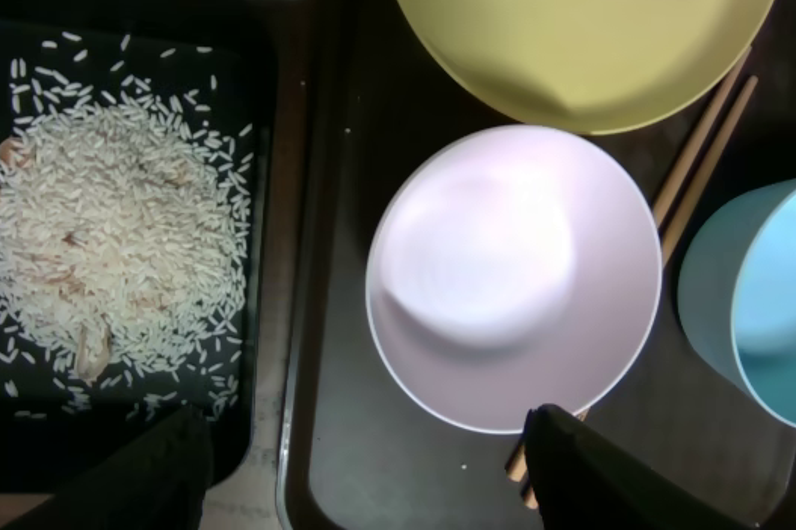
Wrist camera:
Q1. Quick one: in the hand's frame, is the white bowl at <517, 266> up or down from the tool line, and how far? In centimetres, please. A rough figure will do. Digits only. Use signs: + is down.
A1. +3

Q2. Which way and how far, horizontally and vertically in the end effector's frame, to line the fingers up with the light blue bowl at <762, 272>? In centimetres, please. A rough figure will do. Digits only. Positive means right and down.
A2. [+21, +5]

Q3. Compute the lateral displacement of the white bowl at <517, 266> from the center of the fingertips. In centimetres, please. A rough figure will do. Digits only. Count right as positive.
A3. +7

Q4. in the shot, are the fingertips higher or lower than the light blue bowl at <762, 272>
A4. lower

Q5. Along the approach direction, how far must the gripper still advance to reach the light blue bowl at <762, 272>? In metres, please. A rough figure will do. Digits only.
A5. 0.16

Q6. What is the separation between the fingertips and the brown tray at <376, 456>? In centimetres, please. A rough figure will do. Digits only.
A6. 16

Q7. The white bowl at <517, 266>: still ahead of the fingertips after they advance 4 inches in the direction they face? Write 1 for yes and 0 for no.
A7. 1

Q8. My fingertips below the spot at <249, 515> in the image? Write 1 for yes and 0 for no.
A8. 0

